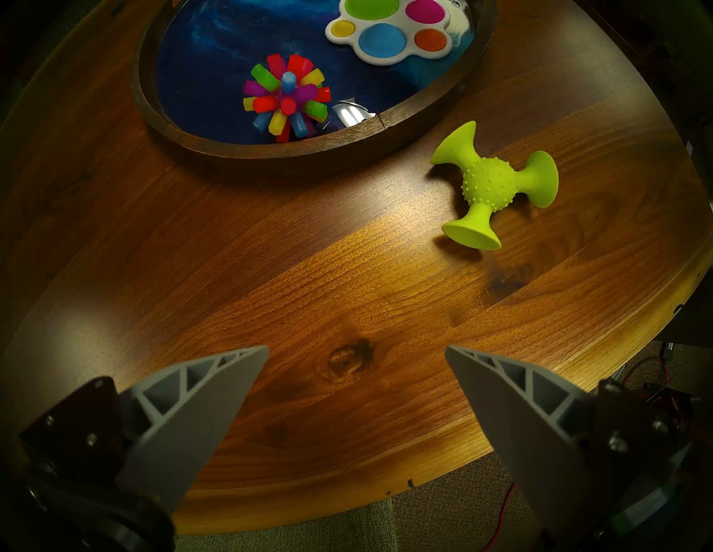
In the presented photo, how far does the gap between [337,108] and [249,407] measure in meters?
0.312

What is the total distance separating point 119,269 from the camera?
27.7 cm

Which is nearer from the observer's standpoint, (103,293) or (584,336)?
(584,336)

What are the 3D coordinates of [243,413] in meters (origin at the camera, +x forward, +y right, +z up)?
(0.259, -0.113, -0.137)

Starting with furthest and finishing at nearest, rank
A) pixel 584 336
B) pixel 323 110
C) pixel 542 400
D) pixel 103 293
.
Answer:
pixel 103 293 → pixel 584 336 → pixel 323 110 → pixel 542 400

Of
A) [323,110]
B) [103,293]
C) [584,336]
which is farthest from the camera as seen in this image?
[103,293]

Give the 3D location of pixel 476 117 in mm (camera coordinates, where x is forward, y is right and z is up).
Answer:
(256, 124, 163)

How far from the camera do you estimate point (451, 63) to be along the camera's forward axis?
0.813 feet

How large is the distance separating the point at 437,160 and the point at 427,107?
44 mm

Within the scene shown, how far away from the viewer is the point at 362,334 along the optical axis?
0.835 feet

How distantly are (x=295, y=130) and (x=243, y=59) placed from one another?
0.152 meters

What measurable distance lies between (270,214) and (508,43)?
13.35 inches

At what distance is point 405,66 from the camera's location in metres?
0.251

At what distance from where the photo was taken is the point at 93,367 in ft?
0.905

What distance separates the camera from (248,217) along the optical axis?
0.879 ft

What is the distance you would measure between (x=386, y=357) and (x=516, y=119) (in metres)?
0.278

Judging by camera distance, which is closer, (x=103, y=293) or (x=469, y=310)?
(x=469, y=310)

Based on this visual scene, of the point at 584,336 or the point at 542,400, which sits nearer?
the point at 542,400

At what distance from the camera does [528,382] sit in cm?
7.1

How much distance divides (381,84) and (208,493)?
479 mm

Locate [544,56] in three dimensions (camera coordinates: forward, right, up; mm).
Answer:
(253, 224, 264)

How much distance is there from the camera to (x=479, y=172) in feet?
0.703

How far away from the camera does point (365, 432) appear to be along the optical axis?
25.0 cm
